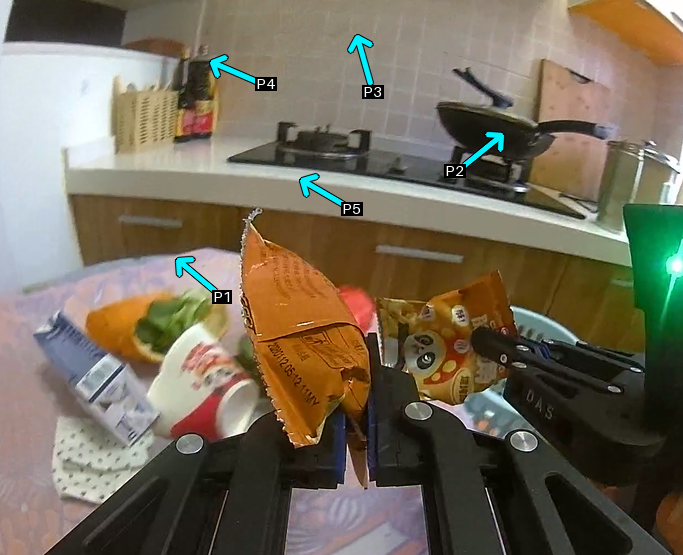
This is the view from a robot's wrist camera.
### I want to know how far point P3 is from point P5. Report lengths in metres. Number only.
0.690

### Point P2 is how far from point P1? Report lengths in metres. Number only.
0.660

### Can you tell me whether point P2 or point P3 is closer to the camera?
point P2

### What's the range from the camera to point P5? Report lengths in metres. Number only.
0.483

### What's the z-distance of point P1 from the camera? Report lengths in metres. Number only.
0.428

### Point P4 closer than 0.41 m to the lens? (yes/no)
no

